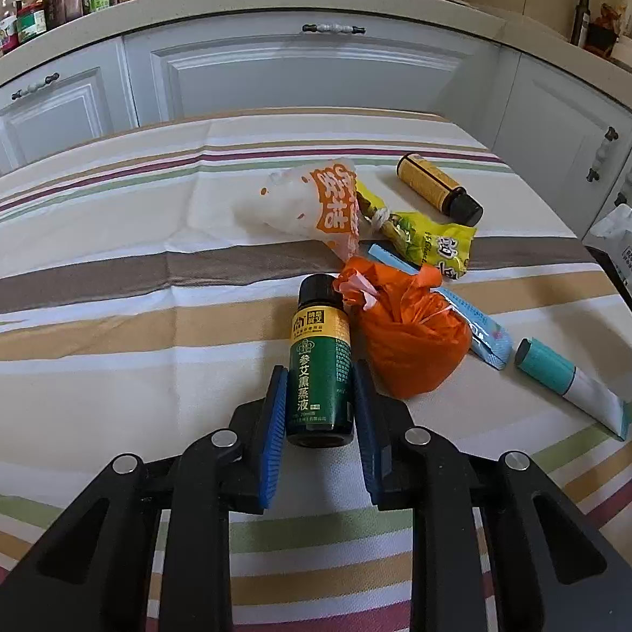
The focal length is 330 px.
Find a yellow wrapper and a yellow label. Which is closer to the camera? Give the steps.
Yellow wrapper: pixel (418, 239), depth: about 17.0 cm
Yellow label: pixel (316, 321), depth: about 12.4 cm
Depths: 12.4 < 17.0
Closer: yellow label
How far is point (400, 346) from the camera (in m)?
0.12
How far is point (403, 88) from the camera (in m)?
0.61
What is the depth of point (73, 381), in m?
0.12
